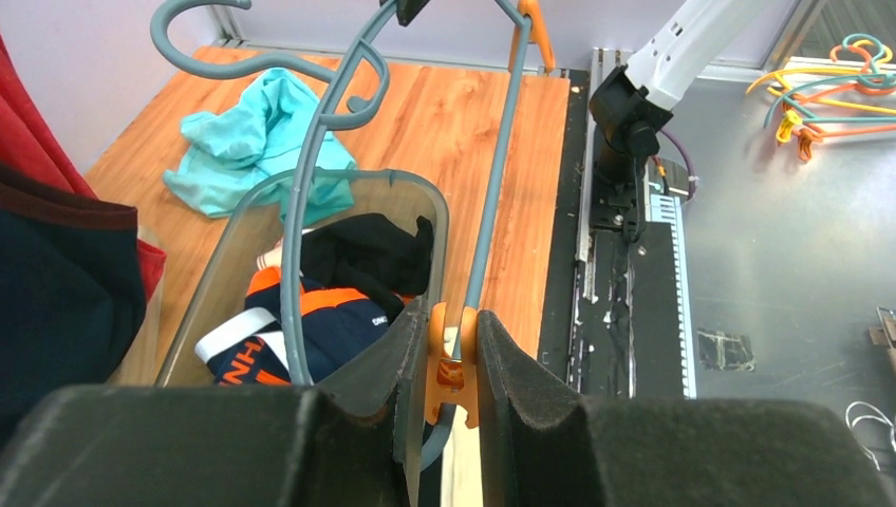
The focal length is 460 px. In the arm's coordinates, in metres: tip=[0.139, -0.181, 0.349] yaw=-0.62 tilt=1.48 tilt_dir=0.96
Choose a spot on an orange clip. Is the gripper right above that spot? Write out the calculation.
Orange clip: pixel (449, 374)
Where the gripper would land: (479, 482)
Gap right in the picture ≈ -0.001 m
Gap up in the picture ≈ -0.021 m (measured parallel to the ground, though from here the point appears above the landing spot)
Picture right, in the arm's axes = (cos(yaw), sin(yaw)) = (cos(-0.62), sin(-0.62)) = (0.814, -0.581)
Picture up, in the arm's axes = (-sin(yaw), cos(yaw)) = (0.581, 0.814)
Move = gap right × picture right + gap up × picture up = -0.001 × (0.814, -0.581) + (-0.021) × (0.581, 0.814) = (-0.013, -0.017) m
Target = tip + move = (0.139, -0.181) + (-0.013, -0.017) = (0.126, -0.198) m
Distance to move = √((-0.013)² + (-0.017)²) = 0.021 m
Lined up (within 0.02 m)? 0.021 ≥ 0.02, so no
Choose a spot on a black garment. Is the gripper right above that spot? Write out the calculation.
Black garment: pixel (362, 256)
Where the gripper would land: (479, 482)
Gap right in the picture ≈ -0.118 m
Gap up in the picture ≈ 0.202 m
Picture right, in the arm's axes = (cos(yaw), sin(yaw)) = (cos(-0.62), sin(-0.62)) = (0.814, -0.581)
Picture up, in the arm's axes = (-sin(yaw), cos(yaw)) = (0.581, 0.814)
Move = gap right × picture right + gap up × picture up = -0.118 × (0.814, -0.581) + 0.202 × (0.581, 0.814) = (0.021, 0.233) m
Target = tip + move = (0.139, -0.181) + (0.021, 0.233) = (0.160, 0.052) m
Distance to move = √(0.021² + 0.233²) = 0.234 m
Lined up (within 0.02 m)? 0.234 ≥ 0.02, so no
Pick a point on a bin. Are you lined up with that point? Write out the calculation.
Bin: pixel (390, 192)
Where the gripper would land: (479, 482)
Gap right in the picture ≈ -0.105 m
Gap up in the picture ≈ 0.312 m
Picture right, in the arm's axes = (cos(yaw), sin(yaw)) = (cos(-0.62), sin(-0.62)) = (0.814, -0.581)
Picture up, in the arm's axes = (-sin(yaw), cos(yaw)) = (0.581, 0.814)
Move = gap right × picture right + gap up × picture up = -0.105 × (0.814, -0.581) + 0.312 × (0.581, 0.814) = (0.096, 0.315) m
Target = tip + move = (0.139, -0.181) + (0.096, 0.315) = (0.235, 0.134) m
Distance to move = √(0.096² + 0.315²) = 0.329 m
Lined up (within 0.02 m)? 0.329 ≥ 0.02, so no
